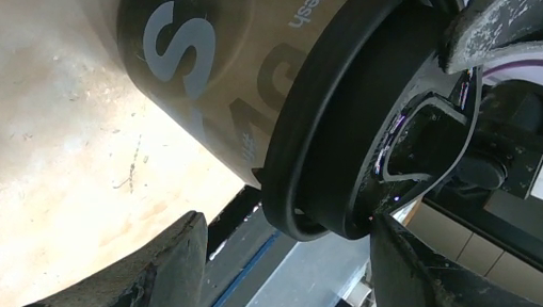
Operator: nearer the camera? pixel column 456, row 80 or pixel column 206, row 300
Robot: pixel column 456, row 80
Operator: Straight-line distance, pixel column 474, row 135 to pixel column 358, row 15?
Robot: 284 mm
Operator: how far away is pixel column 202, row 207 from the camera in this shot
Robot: 280 mm
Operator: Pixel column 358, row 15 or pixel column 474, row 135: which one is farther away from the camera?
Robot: pixel column 474, row 135
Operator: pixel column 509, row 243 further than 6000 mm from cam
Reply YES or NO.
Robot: NO
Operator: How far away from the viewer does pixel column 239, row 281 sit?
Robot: 376 mm
